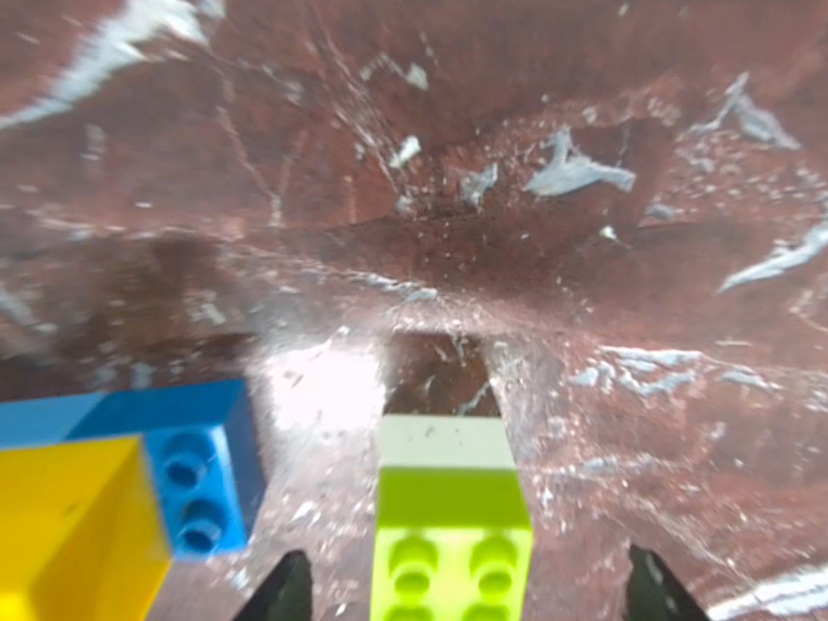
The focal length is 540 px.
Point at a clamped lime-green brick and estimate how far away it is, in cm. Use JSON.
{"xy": [451, 526], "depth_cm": 10.7}
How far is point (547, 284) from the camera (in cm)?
13.4
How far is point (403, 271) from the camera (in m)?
0.129
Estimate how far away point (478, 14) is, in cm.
11.4
